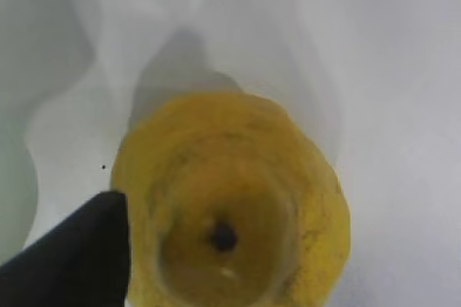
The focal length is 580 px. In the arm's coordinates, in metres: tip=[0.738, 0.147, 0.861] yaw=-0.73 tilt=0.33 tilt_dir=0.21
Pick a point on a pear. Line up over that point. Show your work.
Pear: pixel (230, 223)
Spot straight below the gripper: (293, 223)
Offset right in the image ≈ -0.014 m
Offset up in the image ≈ 0.004 m
Image right, in the arm's axes = (cos(yaw), sin(yaw)) = (cos(-0.73), sin(-0.73)) = (0.745, -0.667)
Image up, in the arm's axes = (-sin(yaw), cos(yaw)) = (0.667, 0.745)
Move = offset right · image right + offset up · image up = -0.014 · (0.745, -0.667) + 0.004 · (0.667, 0.745) = (-0.008, 0.012) m
Target = tip + move = (0.738, 0.147) + (-0.008, 0.012) = (0.730, 0.159) m
Length of the move = √((-0.008)² + 0.012²) = 0.014 m
Already lined up (within 0.02 m)? 0.014 < 0.02, so yes
